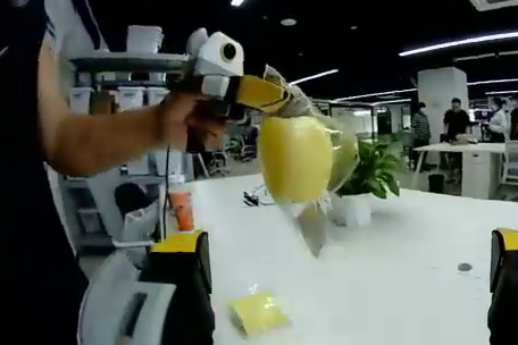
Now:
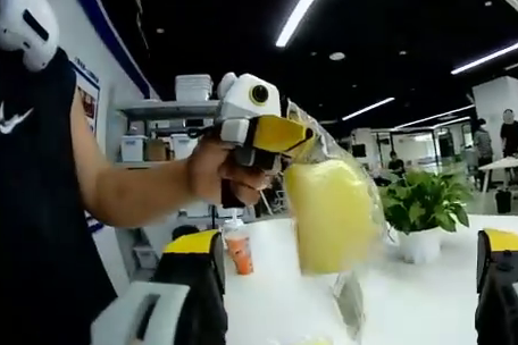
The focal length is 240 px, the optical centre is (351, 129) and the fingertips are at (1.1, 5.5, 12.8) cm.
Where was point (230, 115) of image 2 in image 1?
[206, 71]
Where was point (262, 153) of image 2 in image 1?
[237, 107]
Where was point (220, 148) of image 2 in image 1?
[193, 99]
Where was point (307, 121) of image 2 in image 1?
[284, 85]
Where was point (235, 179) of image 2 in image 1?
[204, 128]
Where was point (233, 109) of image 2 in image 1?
[208, 65]
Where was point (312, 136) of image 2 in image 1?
[287, 97]
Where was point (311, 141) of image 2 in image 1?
[286, 101]
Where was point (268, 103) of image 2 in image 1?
[235, 62]
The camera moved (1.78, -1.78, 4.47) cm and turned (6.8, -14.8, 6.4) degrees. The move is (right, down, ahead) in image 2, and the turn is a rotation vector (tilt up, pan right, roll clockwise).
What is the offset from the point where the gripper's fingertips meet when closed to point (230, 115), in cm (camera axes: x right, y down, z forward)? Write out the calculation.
In image 1: (206, 71)
Lens distortion: too large to triangulate
Estimated depth ~ 24.2 cm
Right of the camera ~ -13.5 cm
Down from the camera ~ -1.6 cm
From the fingertips = (right, down, depth) - fingertips = (-13.5, -1.6, 24.2) - (1.1, 5.5, 12.8) = (-14.6, -7.1, 11.4) cm
If I closed now, would that point be between the fingertips? no
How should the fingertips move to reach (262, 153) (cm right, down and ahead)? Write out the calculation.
In image 1: (237, 107)
Lens distortion: too large to triangulate
Estimated depth ~ 21.0 cm
Right of the camera ~ -8.2 cm
Down from the camera ~ 2.3 cm
From the fingertips = (right, down, depth) - fingertips = (-8.2, 2.3, 21.0) - (1.1, 5.5, 12.8) = (-9.3, -3.2, 8.2) cm
If I closed now, would that point be between the fingertips? no
